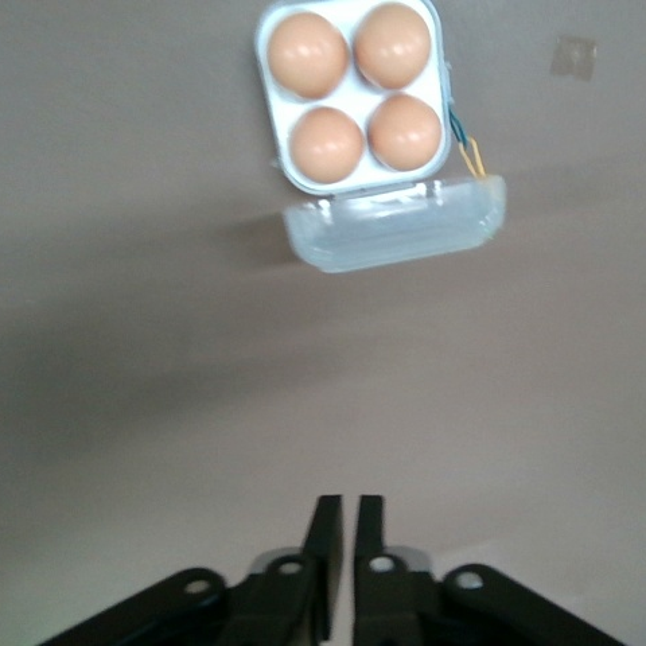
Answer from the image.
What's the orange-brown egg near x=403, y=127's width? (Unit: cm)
4 cm
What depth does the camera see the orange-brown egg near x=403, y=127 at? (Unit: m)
0.29 m
